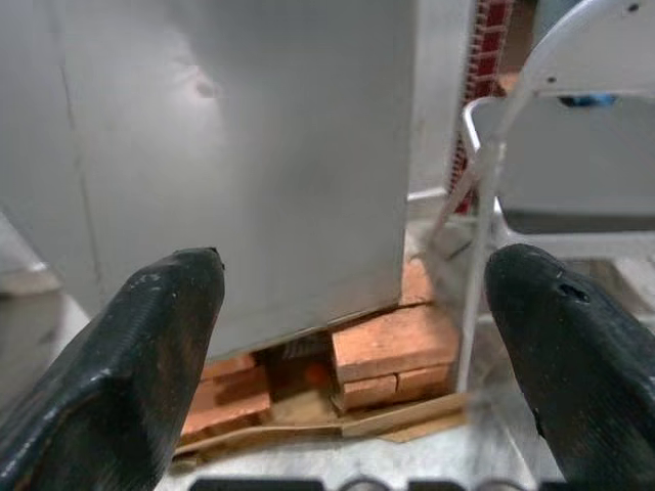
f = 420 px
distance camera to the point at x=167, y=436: 7.2 centimeters
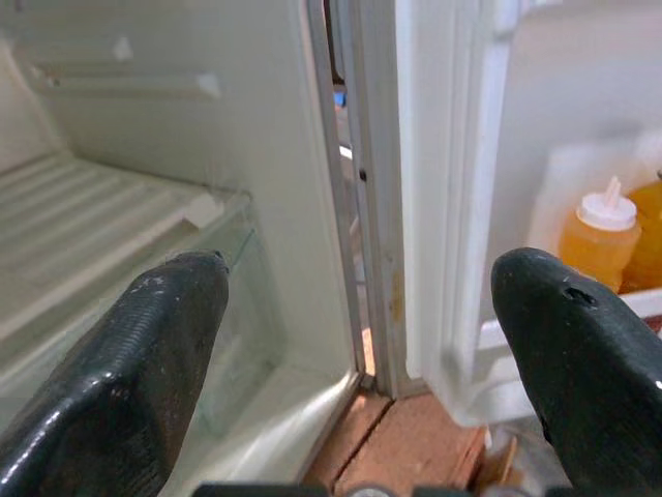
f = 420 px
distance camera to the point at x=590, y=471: 7.0 centimeters
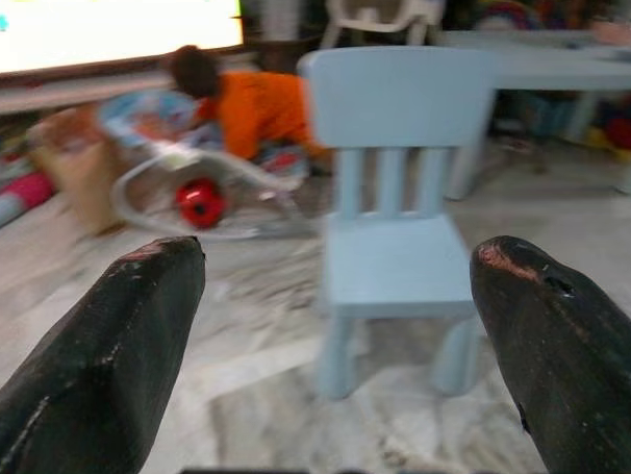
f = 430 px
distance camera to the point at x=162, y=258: 8.1 centimeters
